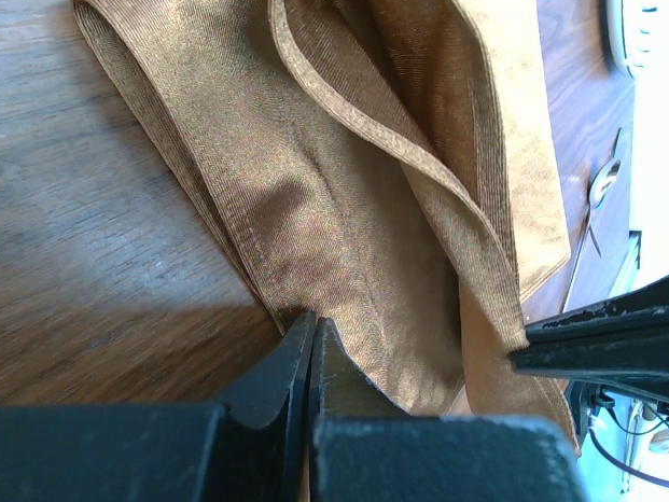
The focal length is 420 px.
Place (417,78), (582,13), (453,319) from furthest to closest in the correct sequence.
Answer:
1. (582,13)
2. (453,319)
3. (417,78)

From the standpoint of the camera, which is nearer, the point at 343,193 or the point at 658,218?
the point at 343,193

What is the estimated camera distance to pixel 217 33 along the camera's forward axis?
116mm

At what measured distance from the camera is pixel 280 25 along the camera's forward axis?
0.104 m

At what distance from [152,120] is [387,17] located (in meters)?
0.090

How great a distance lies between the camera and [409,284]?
0.196 m

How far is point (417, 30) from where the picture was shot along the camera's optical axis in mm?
140

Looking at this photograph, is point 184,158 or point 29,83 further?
point 184,158

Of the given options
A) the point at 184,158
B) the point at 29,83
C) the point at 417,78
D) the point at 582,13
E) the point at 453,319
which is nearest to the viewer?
the point at 29,83

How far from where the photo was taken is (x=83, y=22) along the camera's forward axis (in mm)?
93

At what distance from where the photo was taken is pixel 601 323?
0.107 m

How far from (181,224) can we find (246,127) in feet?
0.114

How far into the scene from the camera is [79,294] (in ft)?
0.326

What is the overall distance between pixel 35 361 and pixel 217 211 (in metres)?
0.057

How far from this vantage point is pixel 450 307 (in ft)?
0.724

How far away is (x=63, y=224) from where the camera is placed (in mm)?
95

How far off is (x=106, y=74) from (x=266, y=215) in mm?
56

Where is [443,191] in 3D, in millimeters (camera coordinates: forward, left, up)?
(126, -33, 18)

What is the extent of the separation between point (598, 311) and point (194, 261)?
11.1 centimetres

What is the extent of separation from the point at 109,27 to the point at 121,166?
3.2cm

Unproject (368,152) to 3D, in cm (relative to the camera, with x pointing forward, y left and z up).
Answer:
(16.5, -1.4, 3.9)

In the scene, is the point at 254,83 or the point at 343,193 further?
the point at 343,193

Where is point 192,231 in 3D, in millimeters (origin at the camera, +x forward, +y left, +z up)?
(119, 40, 6)
